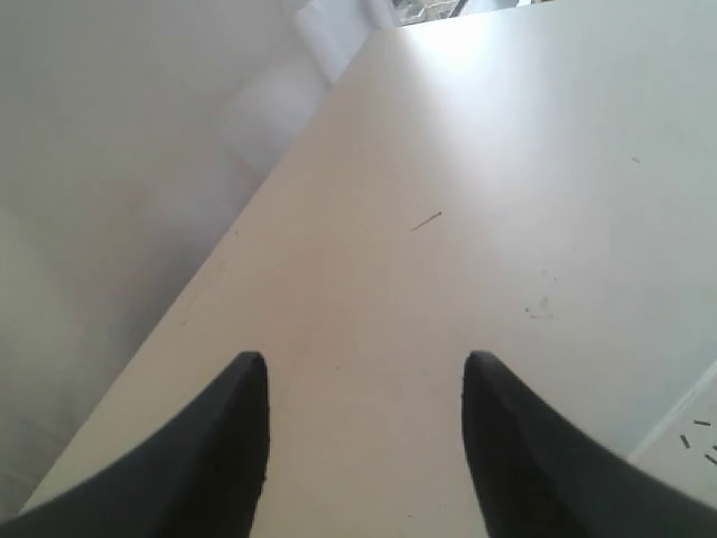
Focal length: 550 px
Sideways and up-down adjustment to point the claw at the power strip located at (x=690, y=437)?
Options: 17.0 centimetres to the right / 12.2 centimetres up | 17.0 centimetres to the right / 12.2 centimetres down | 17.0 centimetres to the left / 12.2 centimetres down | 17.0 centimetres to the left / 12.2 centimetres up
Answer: 17.0 centimetres to the right / 12.2 centimetres down
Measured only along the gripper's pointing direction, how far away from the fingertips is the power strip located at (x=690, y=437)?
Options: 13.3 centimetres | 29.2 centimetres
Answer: 13.3 centimetres
